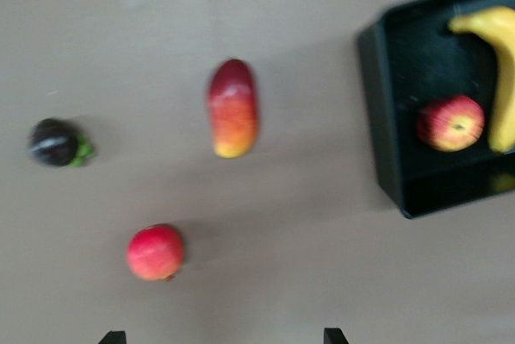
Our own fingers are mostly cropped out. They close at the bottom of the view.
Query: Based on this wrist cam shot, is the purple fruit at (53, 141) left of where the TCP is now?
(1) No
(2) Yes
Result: 2
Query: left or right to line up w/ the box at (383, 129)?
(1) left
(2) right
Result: 2
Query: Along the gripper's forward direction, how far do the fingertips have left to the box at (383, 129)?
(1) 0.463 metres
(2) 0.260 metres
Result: 2
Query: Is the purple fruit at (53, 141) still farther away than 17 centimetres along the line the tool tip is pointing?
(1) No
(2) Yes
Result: 2
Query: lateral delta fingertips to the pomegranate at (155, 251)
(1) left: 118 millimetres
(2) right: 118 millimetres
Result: 1
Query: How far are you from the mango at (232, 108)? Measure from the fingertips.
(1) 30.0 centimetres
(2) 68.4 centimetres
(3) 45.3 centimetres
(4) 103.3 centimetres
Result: 1
